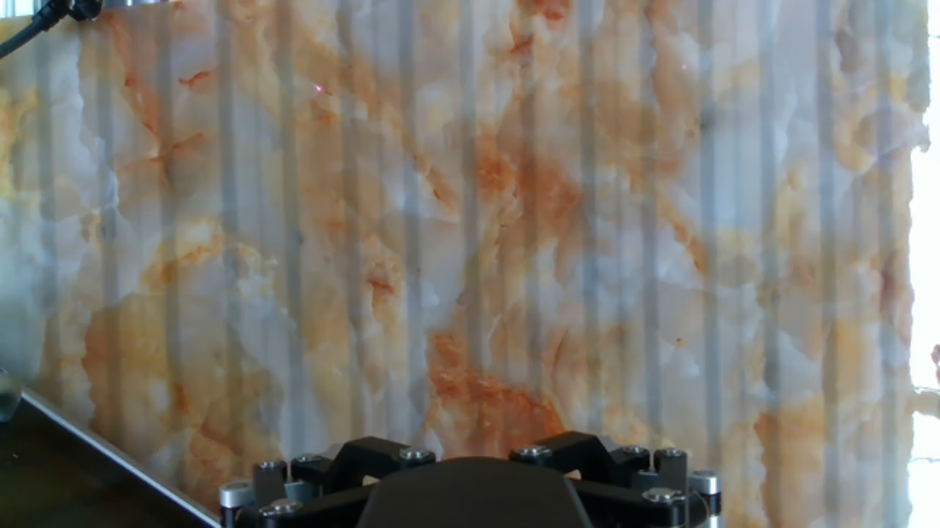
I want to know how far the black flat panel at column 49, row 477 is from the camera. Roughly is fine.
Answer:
425 millimeters
